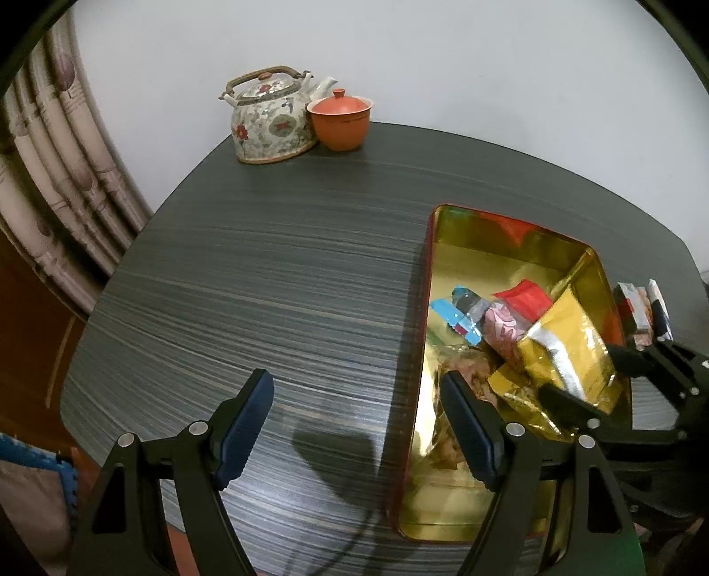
- Estimate the camera's range to pixel <578, 244>.
Options: 5.1 inches | 7.5 inches
- 7.5 inches
- depth from camera for pixel <144, 300>
Options: 40.3 inches | 4.2 inches | 18.9 inches | 8.9 inches
- 8.9 inches
- At what distance from the camera does pixel <538, 266> appear?
Options: 4.7 inches | 9.2 inches | 17.9 inches
- 9.2 inches
- Pixel <153, 196> vs pixel <517, 438>, which is nearer the lens?
Options: pixel <153, 196> | pixel <517, 438>
- pixel <517, 438>
- What's the range from the camera to pixel <274, 382>?
Options: 3.7 inches | 7.4 inches
- 7.4 inches
- Pixel <442, 317> — depth?
Options: 7.1 inches | 3.3 inches
- 7.1 inches
